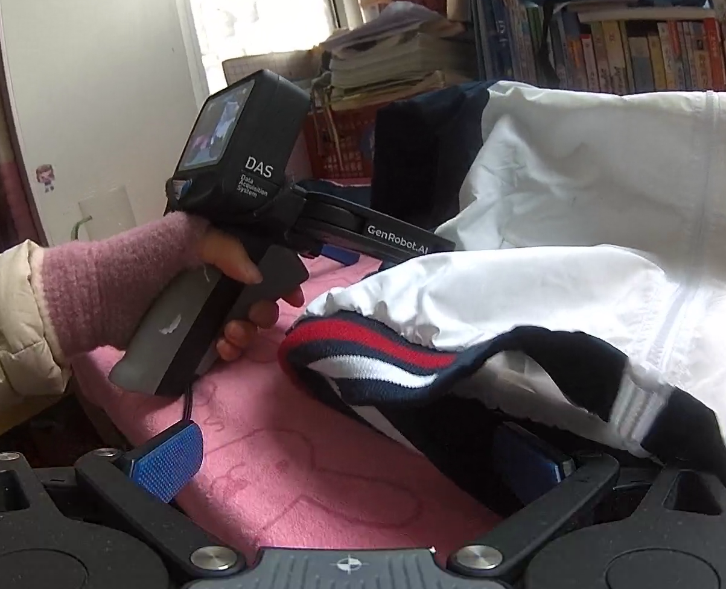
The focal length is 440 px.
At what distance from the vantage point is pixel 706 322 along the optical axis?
0.188 metres

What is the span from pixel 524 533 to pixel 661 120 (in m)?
0.315

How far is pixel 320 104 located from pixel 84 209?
0.427 meters

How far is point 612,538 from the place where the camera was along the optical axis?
53 mm

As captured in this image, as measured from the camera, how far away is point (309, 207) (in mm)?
226

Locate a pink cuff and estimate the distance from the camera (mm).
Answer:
(109,283), 216 mm

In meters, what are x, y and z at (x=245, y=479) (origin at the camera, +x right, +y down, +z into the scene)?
(-0.049, 0.077, 0.174)

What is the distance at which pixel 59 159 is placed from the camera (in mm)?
541

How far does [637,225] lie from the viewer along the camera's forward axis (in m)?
0.276

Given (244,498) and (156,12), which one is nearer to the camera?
(244,498)

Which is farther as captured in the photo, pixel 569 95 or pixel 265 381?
pixel 569 95

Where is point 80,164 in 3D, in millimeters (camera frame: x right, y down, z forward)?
(-422, -202, 565)

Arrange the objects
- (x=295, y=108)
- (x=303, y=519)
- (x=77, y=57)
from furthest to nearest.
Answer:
(x=77, y=57), (x=295, y=108), (x=303, y=519)

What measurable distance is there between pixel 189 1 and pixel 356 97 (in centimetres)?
36.3

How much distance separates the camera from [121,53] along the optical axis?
0.571 metres

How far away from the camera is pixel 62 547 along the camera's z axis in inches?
1.85

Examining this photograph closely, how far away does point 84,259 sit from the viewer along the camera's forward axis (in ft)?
0.701

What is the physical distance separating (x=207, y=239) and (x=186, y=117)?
1.871 feet
